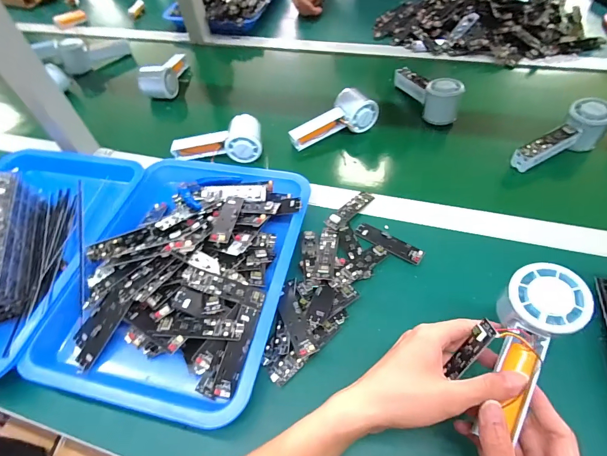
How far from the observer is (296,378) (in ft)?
1.183

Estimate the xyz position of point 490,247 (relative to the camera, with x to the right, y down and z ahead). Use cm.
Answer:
(24.3, 2.5, 44.4)

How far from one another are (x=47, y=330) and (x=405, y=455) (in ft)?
1.321

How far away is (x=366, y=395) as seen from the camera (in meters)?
0.266

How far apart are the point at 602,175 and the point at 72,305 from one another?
1.617 meters

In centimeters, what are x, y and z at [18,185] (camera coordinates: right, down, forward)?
(-39.7, -6.0, 47.7)

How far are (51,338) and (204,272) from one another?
195 millimetres

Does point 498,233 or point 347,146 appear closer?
point 498,233

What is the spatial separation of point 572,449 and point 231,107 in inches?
39.54

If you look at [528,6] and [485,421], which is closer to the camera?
[485,421]

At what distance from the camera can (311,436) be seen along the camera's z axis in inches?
10.30

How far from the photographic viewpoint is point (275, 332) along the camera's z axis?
38.9 cm

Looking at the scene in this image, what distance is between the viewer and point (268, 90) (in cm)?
100.2

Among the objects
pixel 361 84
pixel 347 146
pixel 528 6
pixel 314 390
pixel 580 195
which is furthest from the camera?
pixel 580 195

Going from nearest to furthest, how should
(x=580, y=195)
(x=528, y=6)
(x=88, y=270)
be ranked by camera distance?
(x=88, y=270) < (x=528, y=6) < (x=580, y=195)

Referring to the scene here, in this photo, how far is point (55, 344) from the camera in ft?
1.285

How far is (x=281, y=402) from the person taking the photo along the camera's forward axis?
355 mm

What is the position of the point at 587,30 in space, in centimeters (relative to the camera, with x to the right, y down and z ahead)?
(62.1, -43.1, 74.7)

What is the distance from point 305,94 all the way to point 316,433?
0.946m

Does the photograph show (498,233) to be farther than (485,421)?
Yes

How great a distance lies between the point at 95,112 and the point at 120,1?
31.32 inches

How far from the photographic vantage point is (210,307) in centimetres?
36.2

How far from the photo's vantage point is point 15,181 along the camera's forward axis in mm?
473
